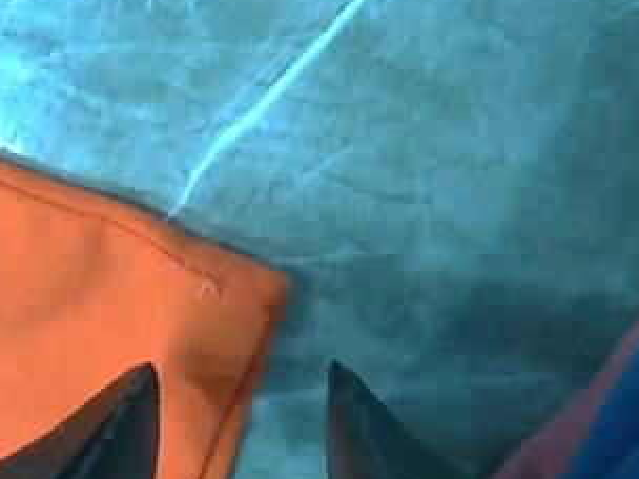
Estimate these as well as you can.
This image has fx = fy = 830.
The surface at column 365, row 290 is 0 cm above the table.
